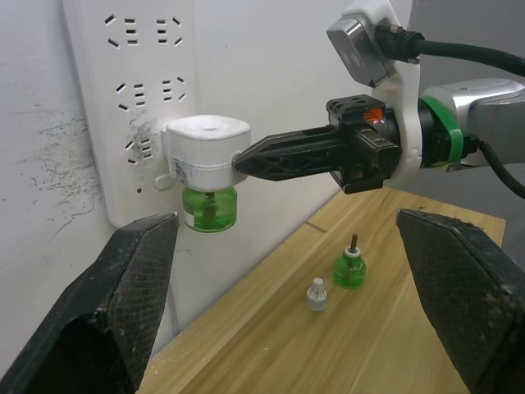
- Hey, how wide's the green liquid bottle near <209, 208>?
- 36 millimeters.
- Can I get the width of the small grey cap near <317, 294>?
- 25 millimeters.
- What's the distance from my viewpoint to the green liquid bottle near <209, 208>?
- 218 millimeters.
- Depth of the small grey cap near <317, 294> from the viewer?
- 391 millimeters.
- Can you estimate how far the small grey cap near <317, 294> is from the green liquid bottle near <209, 208>?
- 229 millimeters.
